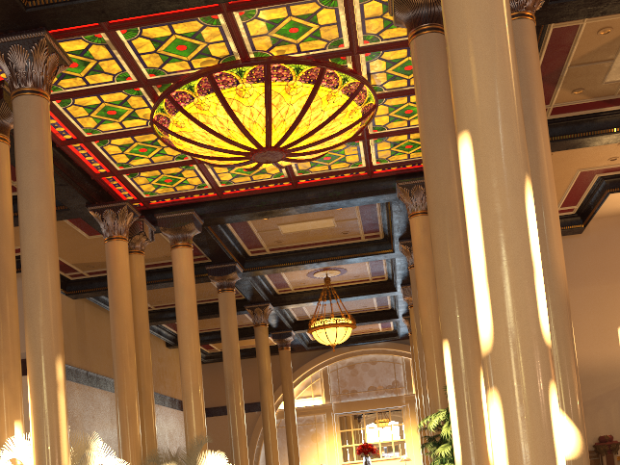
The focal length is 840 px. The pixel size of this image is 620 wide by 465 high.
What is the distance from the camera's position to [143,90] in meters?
10.6

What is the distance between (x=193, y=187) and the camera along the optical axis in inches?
546

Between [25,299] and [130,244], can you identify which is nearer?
[25,299]

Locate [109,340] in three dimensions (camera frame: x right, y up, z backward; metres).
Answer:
(-4.95, -2.67, -20.78)

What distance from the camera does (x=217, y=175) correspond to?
532 inches

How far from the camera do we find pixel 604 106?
12544 millimetres

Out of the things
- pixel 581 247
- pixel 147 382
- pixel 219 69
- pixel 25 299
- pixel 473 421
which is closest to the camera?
pixel 473 421

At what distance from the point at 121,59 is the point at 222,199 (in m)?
4.79

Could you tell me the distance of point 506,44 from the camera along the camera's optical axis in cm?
450

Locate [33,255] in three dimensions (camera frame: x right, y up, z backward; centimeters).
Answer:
(-264, -23, -817)

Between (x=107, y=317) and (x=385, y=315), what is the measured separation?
847 centimetres

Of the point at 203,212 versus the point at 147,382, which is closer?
the point at 147,382

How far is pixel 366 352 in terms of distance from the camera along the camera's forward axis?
29208 millimetres

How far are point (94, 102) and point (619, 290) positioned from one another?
12.1m

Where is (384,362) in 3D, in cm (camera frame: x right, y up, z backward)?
(270, -454, -2918)

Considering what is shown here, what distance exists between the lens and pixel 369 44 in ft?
33.4

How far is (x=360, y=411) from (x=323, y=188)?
16.2 meters

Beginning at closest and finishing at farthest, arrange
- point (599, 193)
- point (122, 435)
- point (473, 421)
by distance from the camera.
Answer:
point (473, 421) < point (122, 435) < point (599, 193)

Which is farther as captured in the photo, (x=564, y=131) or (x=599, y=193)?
(x=599, y=193)

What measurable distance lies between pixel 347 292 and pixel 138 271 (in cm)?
855

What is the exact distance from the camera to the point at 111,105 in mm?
10937

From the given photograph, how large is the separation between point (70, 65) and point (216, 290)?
443 inches

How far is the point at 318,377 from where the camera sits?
29306 mm
